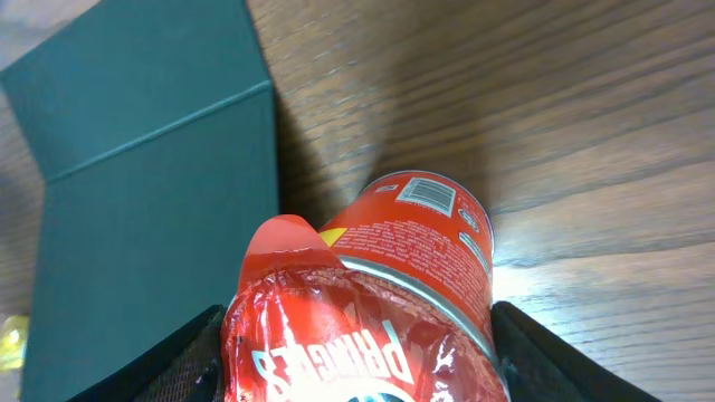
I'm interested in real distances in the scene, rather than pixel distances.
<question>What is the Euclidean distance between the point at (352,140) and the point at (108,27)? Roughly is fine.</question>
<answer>0.16 m</answer>
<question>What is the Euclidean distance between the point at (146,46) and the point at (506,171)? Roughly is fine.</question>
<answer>0.20 m</answer>
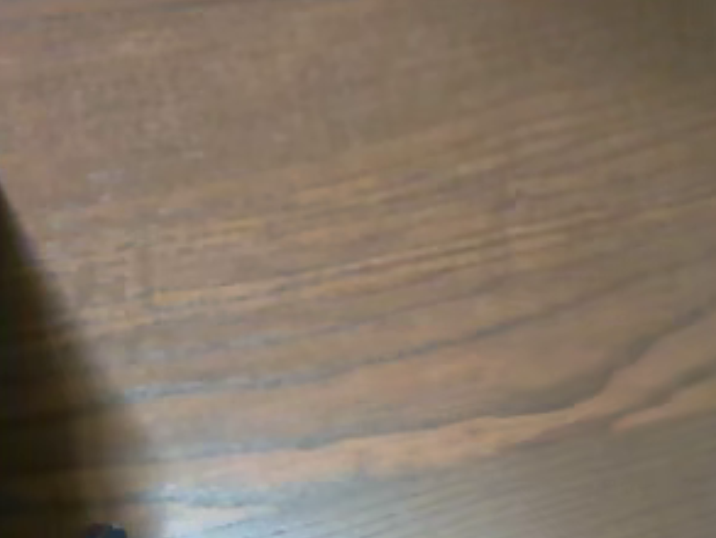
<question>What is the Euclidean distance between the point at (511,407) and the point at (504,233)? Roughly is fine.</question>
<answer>0.07 m</answer>
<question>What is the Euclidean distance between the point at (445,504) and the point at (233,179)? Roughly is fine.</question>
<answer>0.15 m</answer>
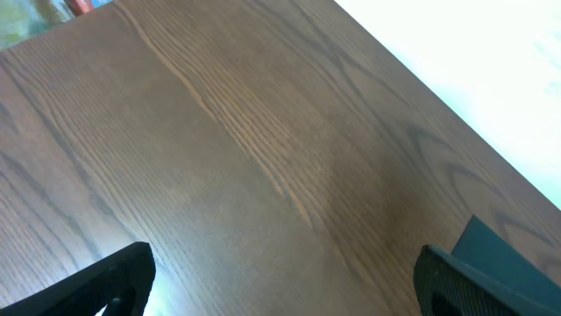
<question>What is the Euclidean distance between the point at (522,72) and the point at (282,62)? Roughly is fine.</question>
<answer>0.37 m</answer>
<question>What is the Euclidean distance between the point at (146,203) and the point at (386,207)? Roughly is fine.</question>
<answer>0.35 m</answer>
